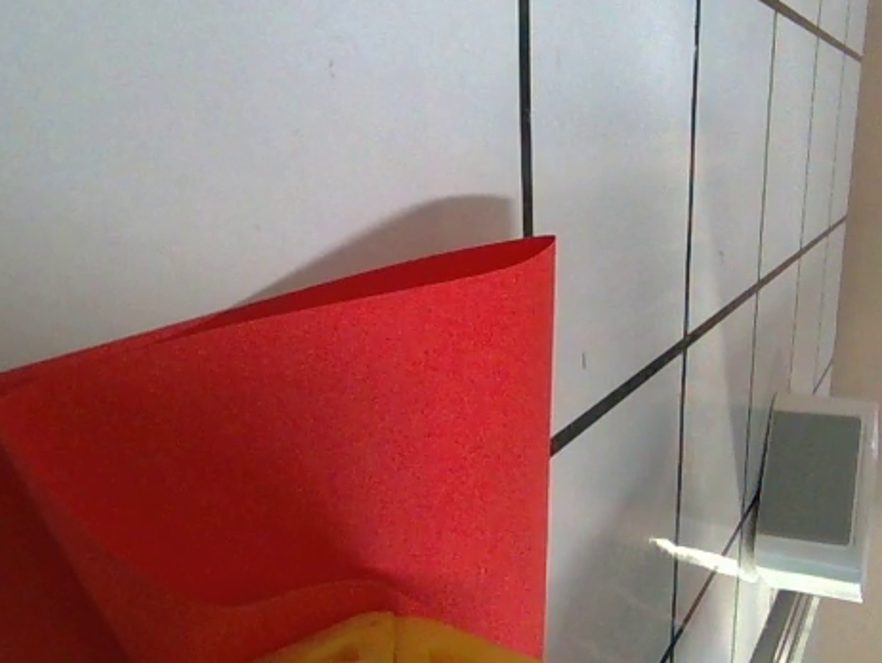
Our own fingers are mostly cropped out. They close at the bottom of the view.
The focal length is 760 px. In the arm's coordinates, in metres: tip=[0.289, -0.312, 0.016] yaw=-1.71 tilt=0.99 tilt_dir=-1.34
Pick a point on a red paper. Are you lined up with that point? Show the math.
Red paper: pixel (323, 436)
Where the gripper would land if lowered vertically: (340, 639)
Error right in the picture ~ -0.007 m
Error up in the picture ~ 0.028 m
Picture right, in the arm's axes = (cos(yaw), sin(yaw)) = (cos(-1.71), sin(-1.71)) = (-0.139, -0.990)
Picture up, in the arm's axes = (-sin(yaw), cos(yaw)) = (0.990, -0.139)
Move = error right * picture right + error up * picture up = -0.007 * (-0.139, -0.990) + 0.028 * (0.990, -0.139) = (0.029, 0.003) m
Goal = tip + move = (0.289, -0.312) + (0.029, 0.003) = (0.318, -0.309) m
Length of the move = sqrt(0.029**2 + 0.003**2) = 0.029 m
Lined up (within 0.02 m)? 0.029 >= 0.02, so no
